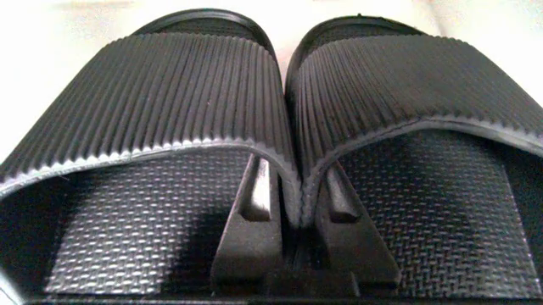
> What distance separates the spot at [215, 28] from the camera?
0.157 meters.
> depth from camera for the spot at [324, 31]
0.154 meters.
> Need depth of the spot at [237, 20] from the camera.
0.159 meters.
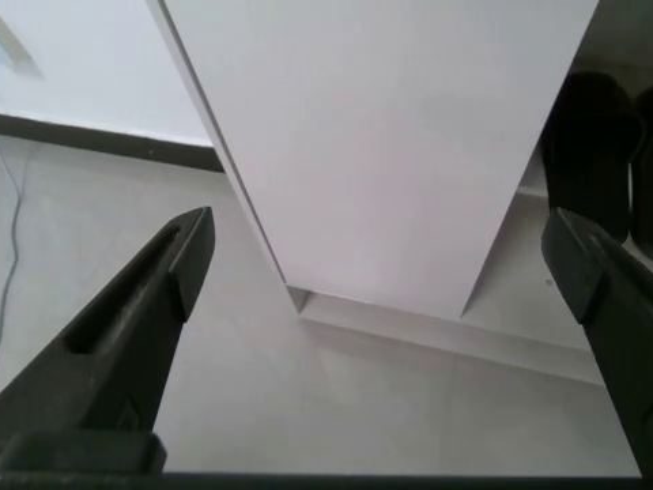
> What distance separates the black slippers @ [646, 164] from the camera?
0.423 meters.
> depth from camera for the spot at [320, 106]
0.344 meters.
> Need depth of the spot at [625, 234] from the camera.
0.409 meters.
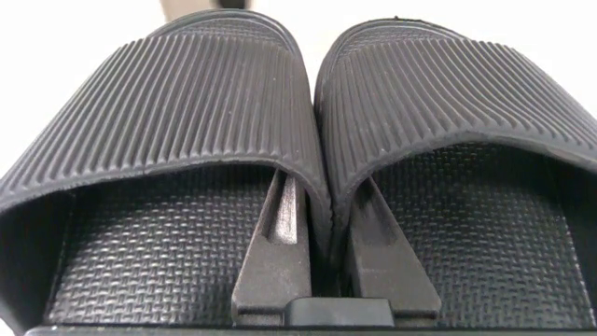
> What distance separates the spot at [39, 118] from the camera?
0.345 meters.
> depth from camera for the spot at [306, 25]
0.249 meters.
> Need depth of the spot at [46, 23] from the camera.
0.255 meters.
